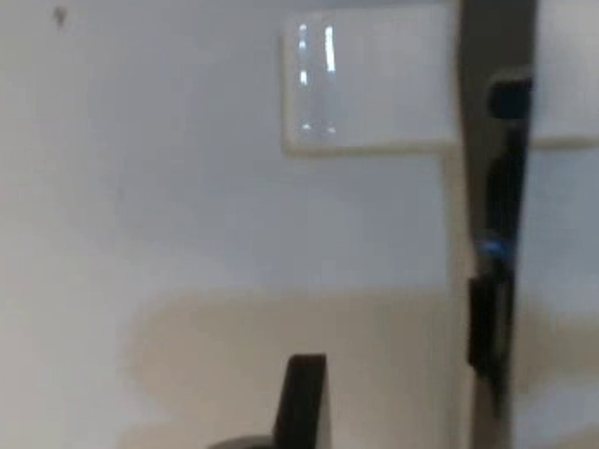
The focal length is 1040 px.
For this image, determine the depth of the knife at (493, 133). Answer in cm. around 22.9 centimetres
Say the depth of the spot at (160, 274). Answer in cm. around 25.7 centimetres
Let me know the depth of the spot at (197, 186). Answer in cm. around 25.6 centimetres
distance camera the spot at (401, 107)
Answer in cm. around 24.0 centimetres
Looking at this photo, what's the depth of the spot at (214, 100) in cm? around 25.5 centimetres
